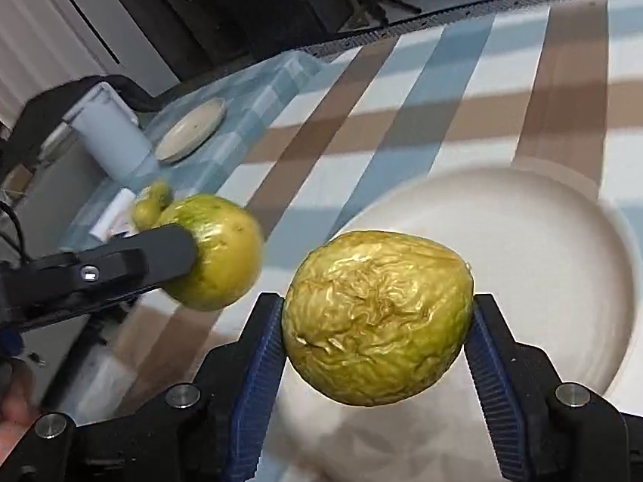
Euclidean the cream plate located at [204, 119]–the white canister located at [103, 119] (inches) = 11.8
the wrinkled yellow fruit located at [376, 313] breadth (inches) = 1.8
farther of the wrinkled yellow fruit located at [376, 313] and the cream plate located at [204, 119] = cream plate
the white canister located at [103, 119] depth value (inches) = 39.2
